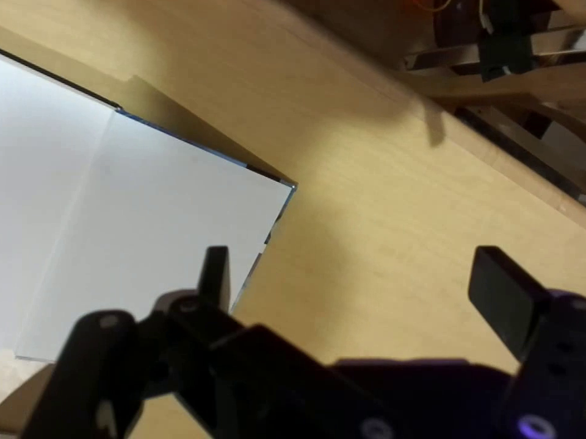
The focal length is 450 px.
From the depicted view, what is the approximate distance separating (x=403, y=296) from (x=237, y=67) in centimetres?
33.0

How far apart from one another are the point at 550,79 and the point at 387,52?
629 millimetres

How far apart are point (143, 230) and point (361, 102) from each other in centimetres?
24.6

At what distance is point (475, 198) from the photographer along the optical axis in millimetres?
537

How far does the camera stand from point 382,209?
50.2cm

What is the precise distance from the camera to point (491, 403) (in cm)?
8.7

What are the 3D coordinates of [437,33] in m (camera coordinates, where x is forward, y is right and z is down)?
(1.239, 0.390, -0.506)

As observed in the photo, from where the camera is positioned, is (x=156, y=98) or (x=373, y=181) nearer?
(x=156, y=98)

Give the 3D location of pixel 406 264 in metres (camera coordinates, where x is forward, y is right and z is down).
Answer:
(0.536, 0.133, 0.053)

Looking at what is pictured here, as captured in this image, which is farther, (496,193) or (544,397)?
(496,193)

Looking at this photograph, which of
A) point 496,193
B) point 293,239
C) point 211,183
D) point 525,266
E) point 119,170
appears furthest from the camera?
point 525,266

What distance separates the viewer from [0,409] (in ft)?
1.414

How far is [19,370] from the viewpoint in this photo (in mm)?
426

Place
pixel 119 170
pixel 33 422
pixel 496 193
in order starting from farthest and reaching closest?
pixel 496 193 → pixel 119 170 → pixel 33 422

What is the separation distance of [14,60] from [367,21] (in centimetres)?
103.3

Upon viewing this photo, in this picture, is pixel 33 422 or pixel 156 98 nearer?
pixel 33 422

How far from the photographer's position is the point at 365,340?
0.552 metres

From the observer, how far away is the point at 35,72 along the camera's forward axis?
0.342 metres

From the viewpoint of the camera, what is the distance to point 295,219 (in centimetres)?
47.2

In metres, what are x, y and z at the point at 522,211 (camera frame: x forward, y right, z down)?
(0.565, 0.280, -0.009)

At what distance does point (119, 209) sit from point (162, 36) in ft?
0.505

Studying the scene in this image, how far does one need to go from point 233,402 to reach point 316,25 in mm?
392

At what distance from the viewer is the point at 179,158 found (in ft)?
1.291
